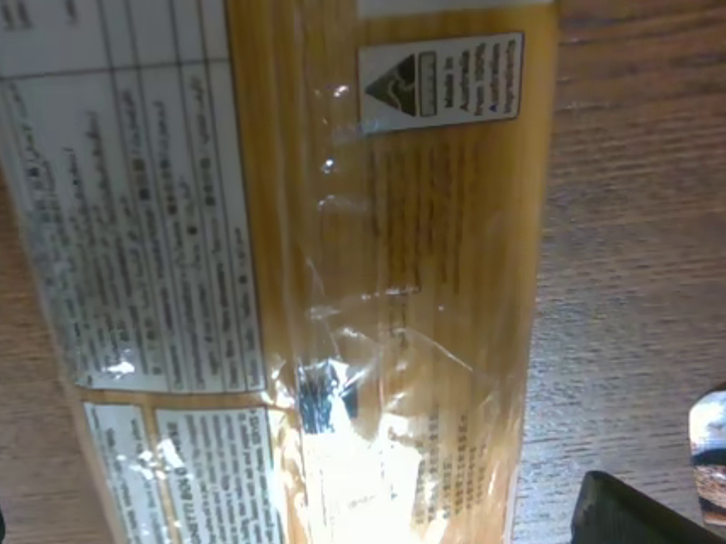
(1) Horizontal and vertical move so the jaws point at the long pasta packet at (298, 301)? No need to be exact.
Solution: The move is 0.00 metres to the right and 0.04 metres up.
